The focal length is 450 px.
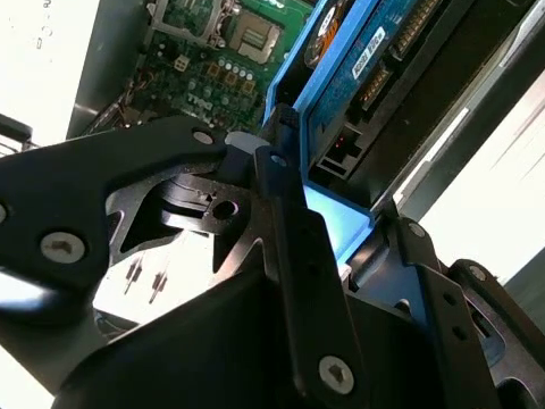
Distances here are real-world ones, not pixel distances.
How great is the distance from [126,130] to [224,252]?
0.119 ft

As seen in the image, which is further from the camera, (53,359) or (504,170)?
(504,170)

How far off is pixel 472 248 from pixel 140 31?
1.498ft

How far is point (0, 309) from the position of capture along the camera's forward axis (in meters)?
0.065

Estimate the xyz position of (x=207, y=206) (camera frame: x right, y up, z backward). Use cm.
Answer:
(-1.5, 0.0, -10.8)

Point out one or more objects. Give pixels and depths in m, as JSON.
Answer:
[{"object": "disk", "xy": [390, 31], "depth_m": 0.120}]

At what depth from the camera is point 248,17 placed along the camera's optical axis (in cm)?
40.3

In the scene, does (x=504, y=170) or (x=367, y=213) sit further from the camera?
(x=504, y=170)

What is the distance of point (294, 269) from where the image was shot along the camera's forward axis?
0.081 m

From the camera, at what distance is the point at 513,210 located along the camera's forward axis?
1.713ft

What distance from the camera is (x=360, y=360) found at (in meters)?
0.070

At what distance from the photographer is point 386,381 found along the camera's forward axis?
0.077m

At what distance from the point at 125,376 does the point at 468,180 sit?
1.670 ft

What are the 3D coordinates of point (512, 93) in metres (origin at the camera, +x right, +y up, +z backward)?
(0.148, 0.068, -0.267)

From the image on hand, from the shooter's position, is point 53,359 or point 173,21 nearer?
point 53,359

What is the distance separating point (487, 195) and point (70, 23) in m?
0.456

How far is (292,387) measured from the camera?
0.063 meters

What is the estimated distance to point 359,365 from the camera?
69mm
